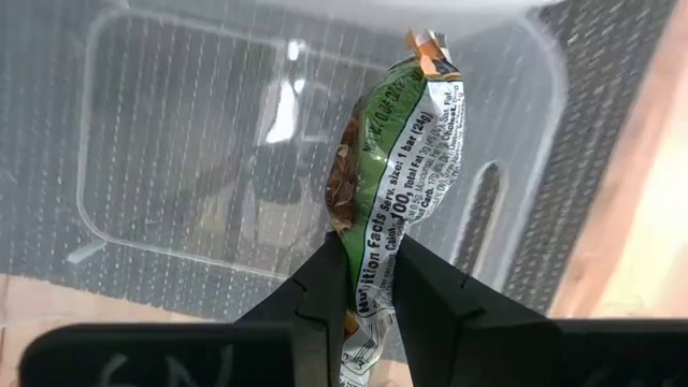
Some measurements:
sensor-to-Granola Bars located at (402, 151) distance ... 8 centimetres
the point at (453, 345) camera depth ... 6 centimetres
camera-to-point at (595, 99) distance ... 17 centimetres
farthest of the point at (556, 15) and the point at (517, 315) ... the point at (556, 15)
the point at (85, 96) distance to camera ... 17 centimetres
estimated 3D distance, the Granola Bars located at (402, 151) to the point at (316, 86) ... 10 centimetres
